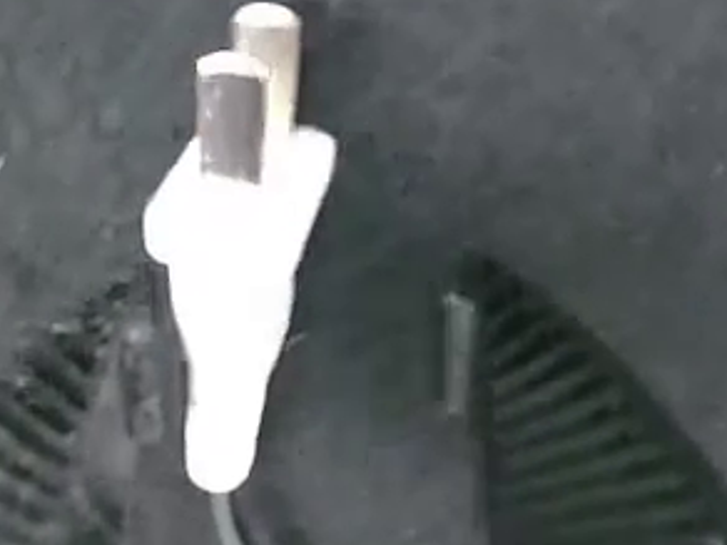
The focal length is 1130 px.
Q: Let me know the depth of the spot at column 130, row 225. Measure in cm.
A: 12.2 cm
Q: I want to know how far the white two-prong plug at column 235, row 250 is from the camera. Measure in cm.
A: 11.2 cm
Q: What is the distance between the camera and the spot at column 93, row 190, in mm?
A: 120 mm
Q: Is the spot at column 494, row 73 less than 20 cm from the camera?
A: yes
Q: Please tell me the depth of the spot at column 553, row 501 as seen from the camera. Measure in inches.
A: 3.8 in
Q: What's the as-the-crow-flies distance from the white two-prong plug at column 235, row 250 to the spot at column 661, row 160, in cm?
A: 4.7 cm
